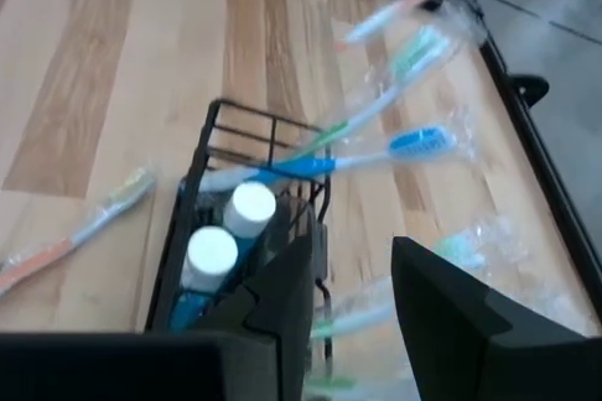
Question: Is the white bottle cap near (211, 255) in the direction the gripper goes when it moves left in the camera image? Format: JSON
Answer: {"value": "yes"}

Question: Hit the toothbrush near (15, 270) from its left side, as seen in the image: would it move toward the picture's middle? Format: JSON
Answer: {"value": "yes"}

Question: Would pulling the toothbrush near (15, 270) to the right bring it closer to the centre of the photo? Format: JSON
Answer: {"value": "yes"}

